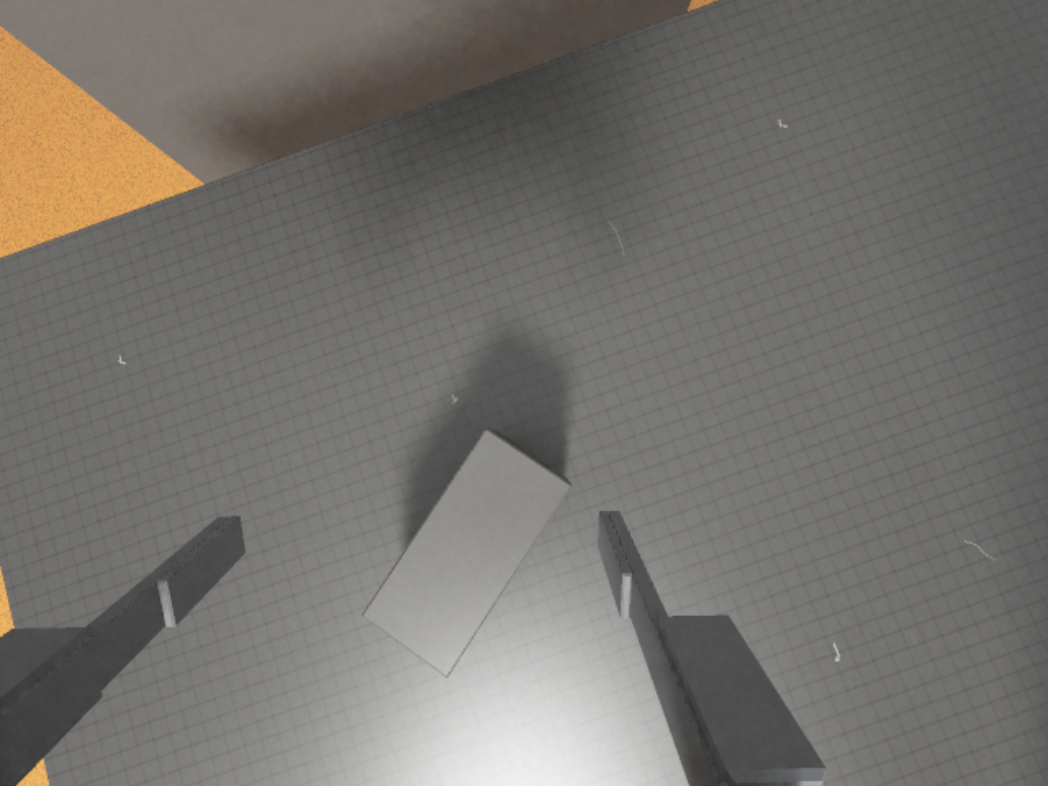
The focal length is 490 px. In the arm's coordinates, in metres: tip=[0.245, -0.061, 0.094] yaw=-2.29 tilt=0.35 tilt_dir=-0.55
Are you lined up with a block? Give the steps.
Block: pixel (467, 551)
Going straight down, the gripper lands at: (455, 507)
Gap right in the picture: about 0.005 m
Gap up in the picture: about -0.017 m
Picture right, in the arm's axes = (cos(yaw), sin(yaw)) = (cos(-2.29), sin(-2.29)) = (-0.659, -0.752)
Picture up, in the arm's axes = (-sin(yaw), cos(yaw)) = (0.752, -0.659)
Move = gap right * picture right + gap up * picture up = 0.005 * (-0.659, -0.752) + (-0.017) * (0.752, -0.659) = (-0.016, 0.007) m
New position = tip + move = (0.245, -0.061) + (-0.016, 0.007) = (0.229, -0.054) m
Length of the move = sqrt((-0.016)^2 + 0.007^2) = 0.017 m
Lined up (within 0.02 m)? 0.017 < 0.02, so yes
